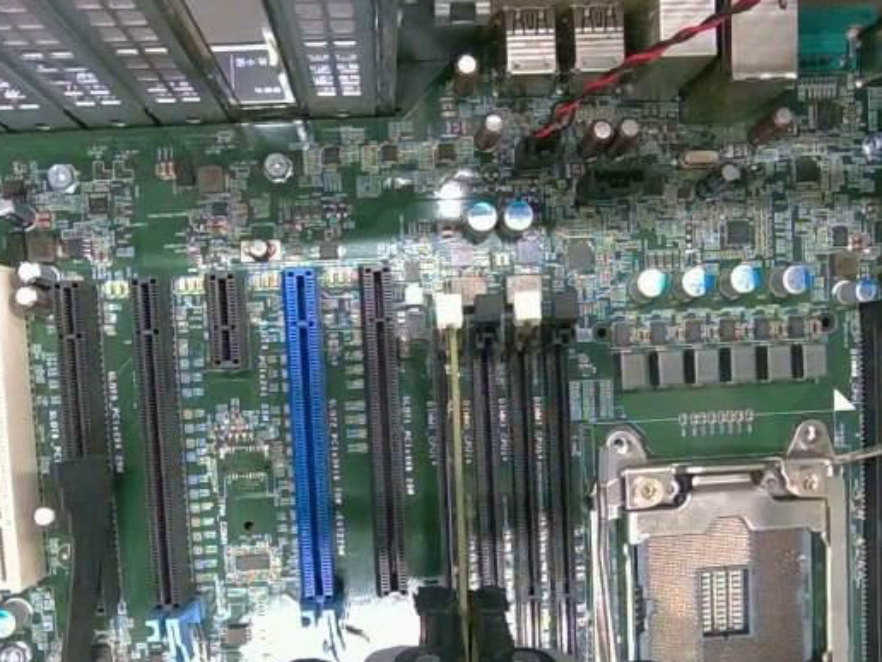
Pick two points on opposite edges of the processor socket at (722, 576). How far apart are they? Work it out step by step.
Actual span ~ 7.6 cm
Endpoints: (593, 580), (846, 573)
Span in pixels = sqrt((846 - 593)**2 + (580 - 573)**2) = 253 px
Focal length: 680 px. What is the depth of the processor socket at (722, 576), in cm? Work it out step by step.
Depth = focal length * actual span / span in pixels = 680 * 7.6 / 253 = 20.4 cm
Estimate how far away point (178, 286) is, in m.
0.187
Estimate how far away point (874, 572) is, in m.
0.197
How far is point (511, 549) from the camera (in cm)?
19.2
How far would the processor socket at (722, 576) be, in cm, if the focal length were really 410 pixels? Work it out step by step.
Depth = focal length * actual span / span in pixels = 410 * 7.6 / 253 = 12.3 cm
